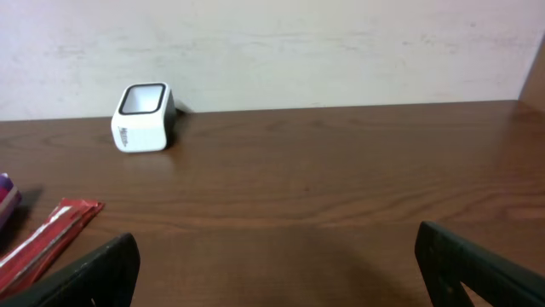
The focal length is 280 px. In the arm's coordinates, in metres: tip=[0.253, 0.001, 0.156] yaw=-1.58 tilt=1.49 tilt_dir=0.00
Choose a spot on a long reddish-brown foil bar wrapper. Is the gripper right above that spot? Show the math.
Long reddish-brown foil bar wrapper: pixel (25, 263)
Spot straight below the gripper: below the image
Gap right in the image ≈ -0.244 m
Gap up in the image ≈ 0.111 m
Image right, in the arm's axes = (cos(yaw), sin(yaw)) = (cos(-1.58), sin(-1.58)) = (-0.009, -1.000)
Image up, in the arm's axes = (-sin(yaw), cos(yaw)) = (1.000, -0.009)
Move = gap right × image right + gap up × image up = -0.244 × (-0.009, -1.000) + 0.111 × (1.000, -0.009) = (0.113, 0.243) m
Goal = tip + move = (0.253, 0.001) + (0.113, 0.243) = (0.366, 0.244) m
Length of the move = √(0.113² + 0.243²) = 0.268 m
Lined up (within 0.02 m)? 0.268 ≥ 0.02, so no
